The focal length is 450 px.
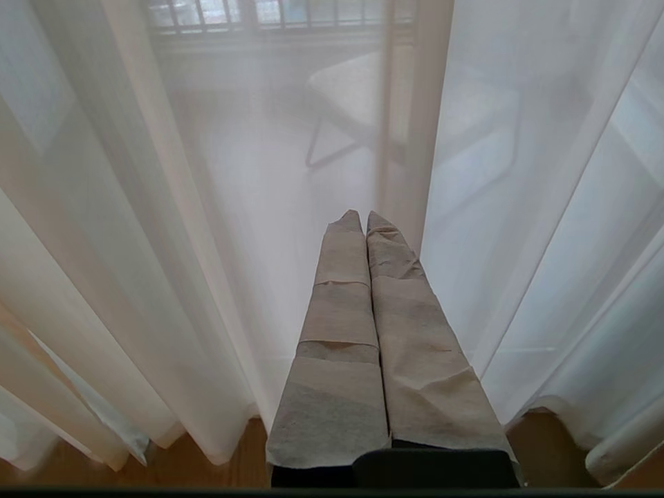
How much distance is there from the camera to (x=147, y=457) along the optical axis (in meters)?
1.08

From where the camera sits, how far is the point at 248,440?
1104 millimetres

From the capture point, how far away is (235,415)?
107.7 cm

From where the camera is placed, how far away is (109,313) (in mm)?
666

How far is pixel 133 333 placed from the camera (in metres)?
0.72

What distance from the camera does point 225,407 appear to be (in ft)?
3.40

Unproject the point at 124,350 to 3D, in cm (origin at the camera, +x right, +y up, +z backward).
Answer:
(-34.0, -16.7, -73.0)

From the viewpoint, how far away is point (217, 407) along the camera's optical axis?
1.01 metres

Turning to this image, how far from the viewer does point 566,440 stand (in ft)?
3.53

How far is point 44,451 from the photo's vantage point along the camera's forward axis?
1.08m
